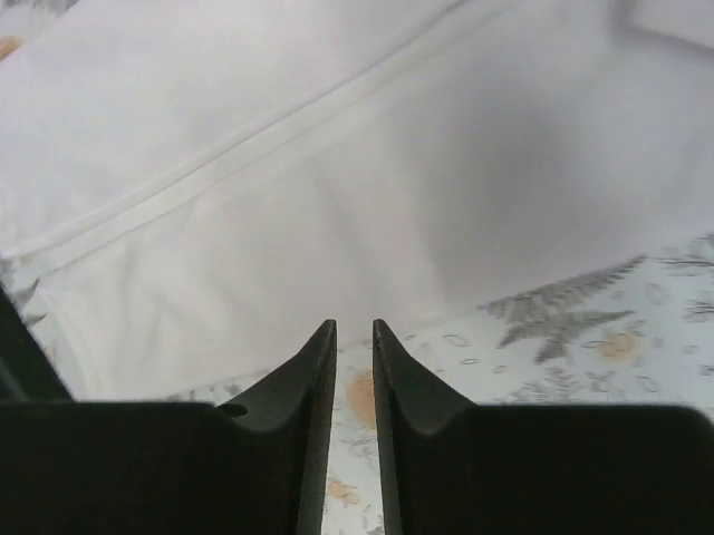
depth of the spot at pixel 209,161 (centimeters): 23.7
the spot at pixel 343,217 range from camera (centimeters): 22.4
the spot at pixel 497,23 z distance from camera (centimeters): 18.0
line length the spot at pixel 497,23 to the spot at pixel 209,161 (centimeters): 15.6
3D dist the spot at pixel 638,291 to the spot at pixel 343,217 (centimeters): 14.1
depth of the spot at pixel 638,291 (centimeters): 19.4
